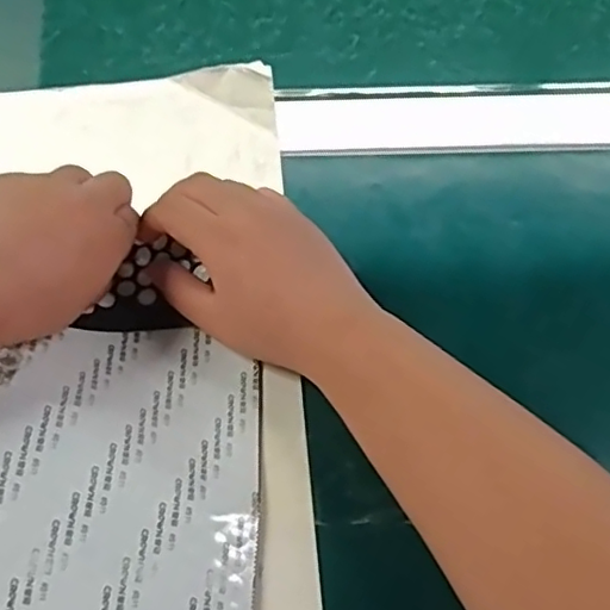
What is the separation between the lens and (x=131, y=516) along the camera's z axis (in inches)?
11.18

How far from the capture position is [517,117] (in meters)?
0.435

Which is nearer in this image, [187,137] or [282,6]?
[187,137]

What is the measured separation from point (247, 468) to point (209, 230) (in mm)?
114

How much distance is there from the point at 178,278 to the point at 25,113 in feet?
0.532

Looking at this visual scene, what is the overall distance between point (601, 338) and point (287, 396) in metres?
0.170

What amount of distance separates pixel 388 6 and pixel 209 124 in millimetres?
155

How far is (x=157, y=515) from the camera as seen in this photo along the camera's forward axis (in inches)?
11.34

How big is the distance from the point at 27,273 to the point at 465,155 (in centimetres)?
26.3

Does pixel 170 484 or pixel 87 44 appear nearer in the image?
pixel 170 484

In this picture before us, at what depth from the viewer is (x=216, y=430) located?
1.071ft

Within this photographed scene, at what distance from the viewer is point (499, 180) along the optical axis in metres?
0.412

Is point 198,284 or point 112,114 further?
point 112,114

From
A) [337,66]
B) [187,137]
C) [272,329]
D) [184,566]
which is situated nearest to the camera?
[184,566]

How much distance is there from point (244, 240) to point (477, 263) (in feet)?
0.454

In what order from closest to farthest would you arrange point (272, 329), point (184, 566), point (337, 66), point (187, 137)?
point (184, 566) < point (272, 329) < point (187, 137) < point (337, 66)

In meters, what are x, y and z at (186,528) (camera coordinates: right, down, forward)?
(-0.053, 0.099, 0.290)

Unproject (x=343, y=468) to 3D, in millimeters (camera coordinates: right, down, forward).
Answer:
(19, 80, 322)

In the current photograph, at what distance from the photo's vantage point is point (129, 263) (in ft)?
1.211

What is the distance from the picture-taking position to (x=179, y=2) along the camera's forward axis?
477 millimetres

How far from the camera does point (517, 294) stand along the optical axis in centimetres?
37.3

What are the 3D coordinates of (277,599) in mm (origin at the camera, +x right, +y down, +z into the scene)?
(-13, 133, 292)

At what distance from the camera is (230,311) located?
315 mm
